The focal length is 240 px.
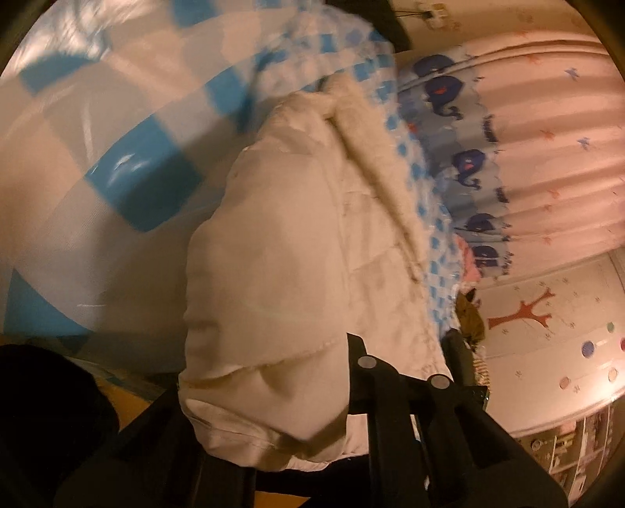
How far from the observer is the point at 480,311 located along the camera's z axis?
159.0 cm

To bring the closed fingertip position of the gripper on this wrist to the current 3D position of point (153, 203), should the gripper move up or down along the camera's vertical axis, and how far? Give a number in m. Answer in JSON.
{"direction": "up", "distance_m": 0.060}

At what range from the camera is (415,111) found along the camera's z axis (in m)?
0.922

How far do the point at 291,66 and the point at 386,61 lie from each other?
23.13 inches

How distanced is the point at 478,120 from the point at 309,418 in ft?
4.281

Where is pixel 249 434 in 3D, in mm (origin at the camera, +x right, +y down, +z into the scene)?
(-17, 51, 52)

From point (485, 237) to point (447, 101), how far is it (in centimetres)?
95.2

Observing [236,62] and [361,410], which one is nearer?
[361,410]

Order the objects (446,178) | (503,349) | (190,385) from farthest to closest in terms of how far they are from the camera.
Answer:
(503,349)
(446,178)
(190,385)

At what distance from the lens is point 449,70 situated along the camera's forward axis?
0.679 meters

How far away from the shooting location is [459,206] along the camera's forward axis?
3.944 ft

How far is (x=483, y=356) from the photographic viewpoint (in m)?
1.335

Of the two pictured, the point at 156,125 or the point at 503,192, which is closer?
the point at 156,125

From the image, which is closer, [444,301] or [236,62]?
[236,62]

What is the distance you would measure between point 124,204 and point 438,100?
4.019 feet

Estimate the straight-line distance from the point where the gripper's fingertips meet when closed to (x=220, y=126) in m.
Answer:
0.134

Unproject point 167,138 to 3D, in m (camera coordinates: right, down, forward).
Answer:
(-0.079, -0.063, 0.105)

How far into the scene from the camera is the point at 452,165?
38.51 inches

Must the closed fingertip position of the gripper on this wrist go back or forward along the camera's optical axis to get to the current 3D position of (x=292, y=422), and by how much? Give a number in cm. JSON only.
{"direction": "back", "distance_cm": 7.6}

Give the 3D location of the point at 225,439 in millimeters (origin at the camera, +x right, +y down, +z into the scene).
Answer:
(-23, 51, 49)

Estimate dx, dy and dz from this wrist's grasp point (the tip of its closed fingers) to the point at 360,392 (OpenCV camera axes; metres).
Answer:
(0.017, 0.012, -0.061)

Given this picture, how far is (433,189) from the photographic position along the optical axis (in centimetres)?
92.7

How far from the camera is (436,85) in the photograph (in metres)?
0.766

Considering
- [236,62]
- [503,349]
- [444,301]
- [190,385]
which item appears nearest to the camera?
[190,385]

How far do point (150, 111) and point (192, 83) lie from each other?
40 millimetres

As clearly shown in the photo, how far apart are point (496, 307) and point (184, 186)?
219.1cm

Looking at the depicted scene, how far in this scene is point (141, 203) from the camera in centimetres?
9.6
